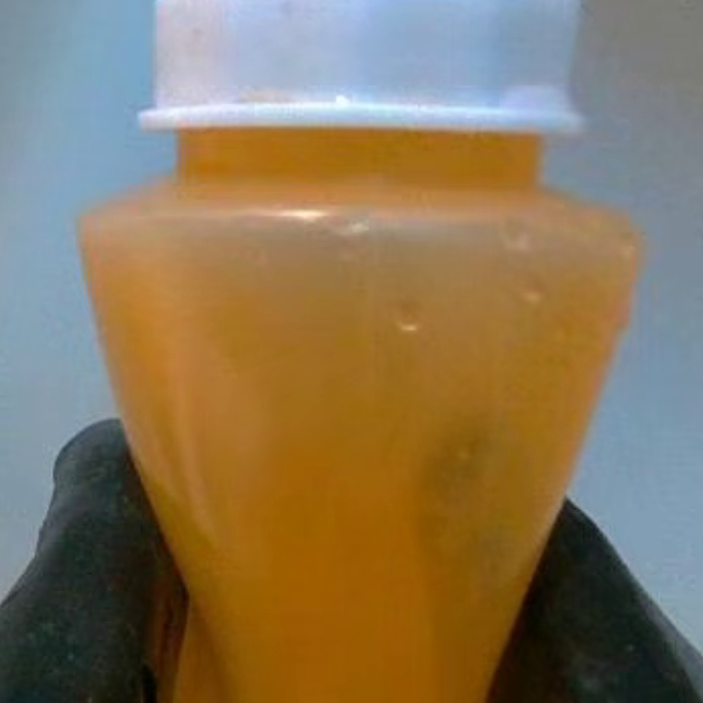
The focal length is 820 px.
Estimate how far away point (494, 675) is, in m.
0.067
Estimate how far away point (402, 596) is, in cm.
6.1
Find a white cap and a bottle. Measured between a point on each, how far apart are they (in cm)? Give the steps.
White cap: pixel (316, 41), depth ≈ 5.7 cm
Bottle: pixel (363, 322), depth ≈ 5.5 cm
Difference in the image plane ≈ 2.0 cm
Depth difference = 5.7 - 5.5 = 0.2 cm
Total distance = √(difference in the image plane² + depth difference²) = √(2.0² + 0.2²) = 2.0 cm
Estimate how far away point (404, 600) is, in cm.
6.1
